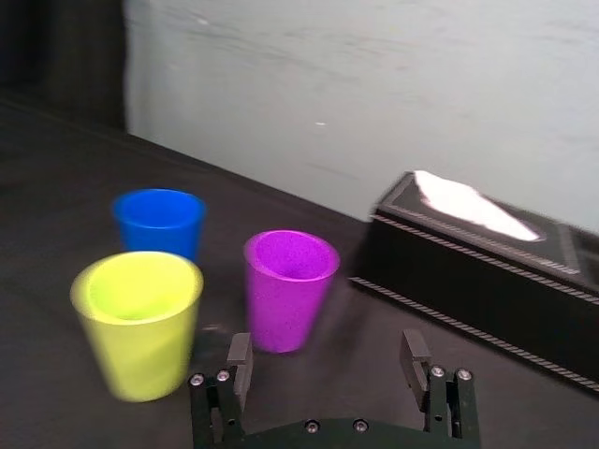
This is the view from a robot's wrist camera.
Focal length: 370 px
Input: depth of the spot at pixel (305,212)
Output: Approx. 50.4 cm
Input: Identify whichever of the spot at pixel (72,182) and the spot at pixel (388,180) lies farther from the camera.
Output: The spot at pixel (388,180)
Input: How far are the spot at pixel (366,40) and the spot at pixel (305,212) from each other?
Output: Approx. 37.0 cm
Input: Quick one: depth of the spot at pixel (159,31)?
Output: Approx. 85.5 cm
